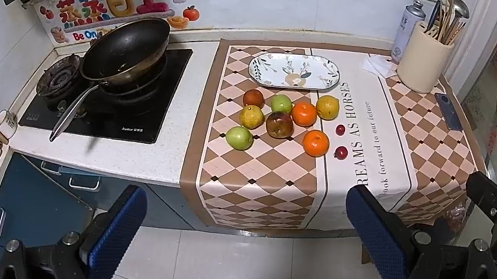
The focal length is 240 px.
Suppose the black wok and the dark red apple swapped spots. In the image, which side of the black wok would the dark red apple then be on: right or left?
left
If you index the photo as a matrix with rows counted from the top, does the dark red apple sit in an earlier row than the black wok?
no
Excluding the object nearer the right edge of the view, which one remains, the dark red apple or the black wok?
the black wok
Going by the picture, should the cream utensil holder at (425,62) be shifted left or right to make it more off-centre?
right
